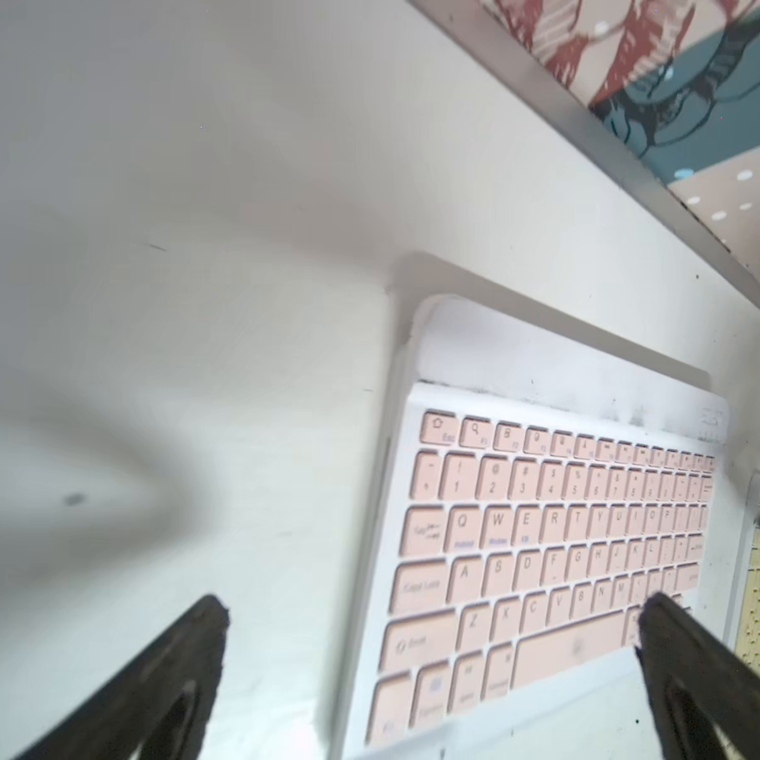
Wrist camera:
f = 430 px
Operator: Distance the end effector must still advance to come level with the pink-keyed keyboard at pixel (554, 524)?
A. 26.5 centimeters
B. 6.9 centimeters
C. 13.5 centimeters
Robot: B
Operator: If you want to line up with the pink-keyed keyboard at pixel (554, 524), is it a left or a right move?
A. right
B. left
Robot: A
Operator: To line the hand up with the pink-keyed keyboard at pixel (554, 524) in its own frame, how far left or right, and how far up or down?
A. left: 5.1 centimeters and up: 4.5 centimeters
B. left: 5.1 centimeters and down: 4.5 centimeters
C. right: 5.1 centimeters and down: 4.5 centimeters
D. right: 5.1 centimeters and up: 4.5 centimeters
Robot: C
